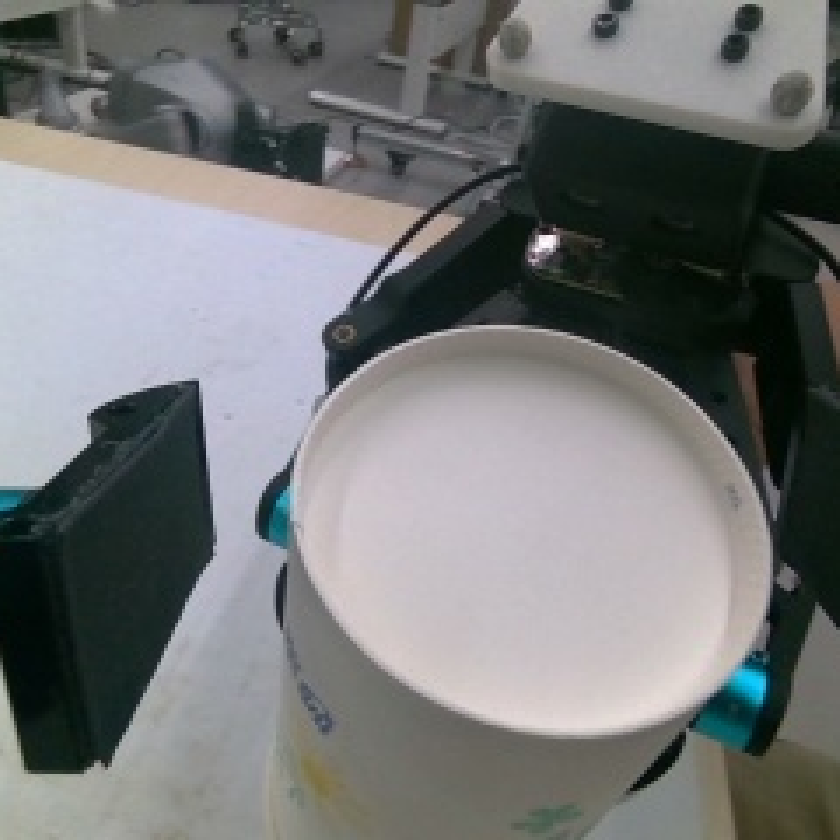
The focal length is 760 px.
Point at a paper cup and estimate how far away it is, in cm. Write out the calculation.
Pixel: (533, 551)
Endpoints: (288, 584), (768, 584)
Size in the image = 768 - 288 = 480 px
True size ≈ 5.2 cm
Distance from the camera = focal length * true size / size in the image = 760 * 5.2 / 480 = 8.2 cm
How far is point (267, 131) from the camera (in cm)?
182.4
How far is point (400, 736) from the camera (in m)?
0.079
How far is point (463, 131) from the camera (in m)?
2.449
